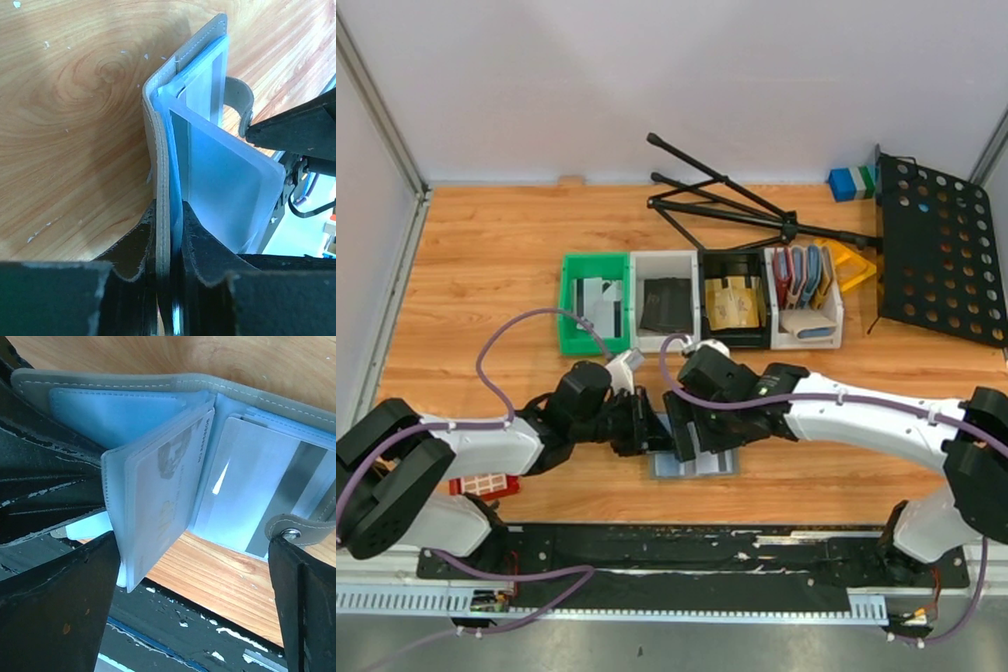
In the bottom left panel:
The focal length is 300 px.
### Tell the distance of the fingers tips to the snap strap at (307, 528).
0.054 m.

